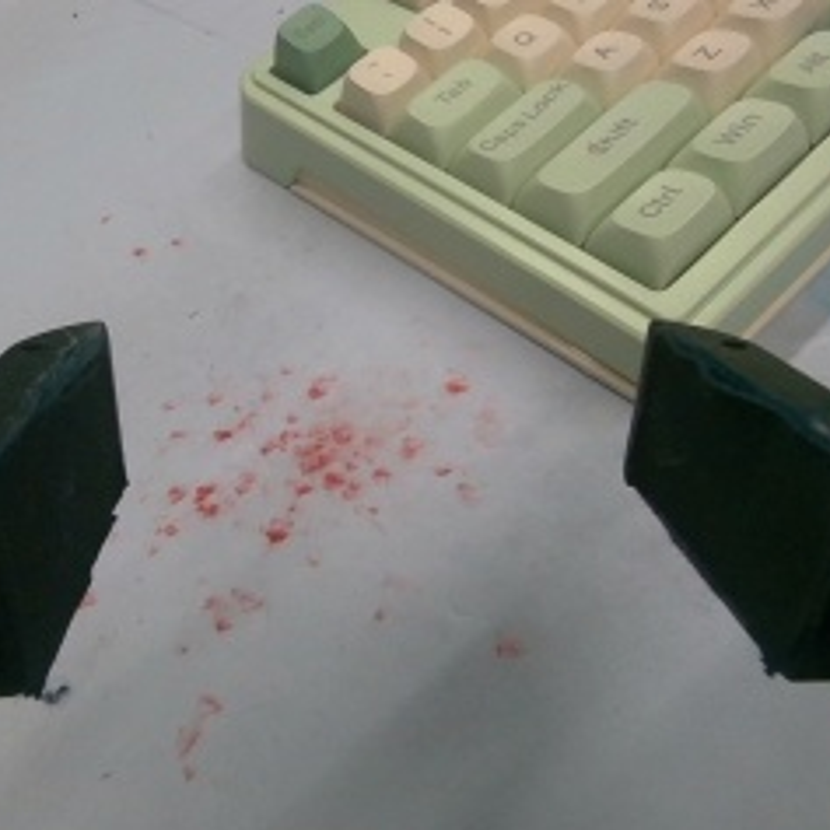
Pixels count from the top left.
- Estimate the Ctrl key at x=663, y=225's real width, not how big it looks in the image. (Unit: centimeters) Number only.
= 2
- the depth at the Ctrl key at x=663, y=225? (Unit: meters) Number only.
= 0.14
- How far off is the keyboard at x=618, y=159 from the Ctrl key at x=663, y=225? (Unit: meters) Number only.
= 0.02
